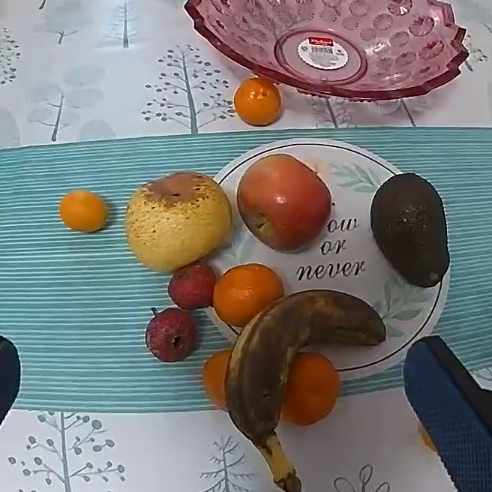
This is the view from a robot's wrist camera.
Sweeping a vertical line from the image's left edge toward its right, would it reach the dark avocado before the yellow pear?
no
If this photo were mirrored left-to-right, would the yellow pear appear on the right or left of the dark avocado?
right
